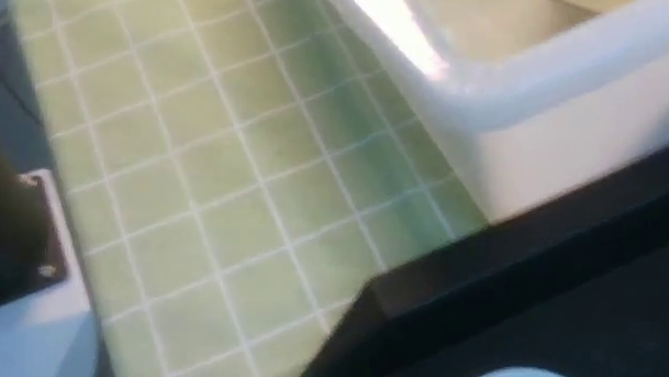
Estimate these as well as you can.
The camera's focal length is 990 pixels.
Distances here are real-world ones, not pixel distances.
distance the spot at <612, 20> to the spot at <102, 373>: 33.6 cm
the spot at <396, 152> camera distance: 54.3 cm
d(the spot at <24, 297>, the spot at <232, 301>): 12.3 cm
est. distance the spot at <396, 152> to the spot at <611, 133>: 14.1 cm
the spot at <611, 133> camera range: 43.4 cm
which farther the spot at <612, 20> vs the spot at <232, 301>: the spot at <232, 301>
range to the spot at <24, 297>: 55.4 cm
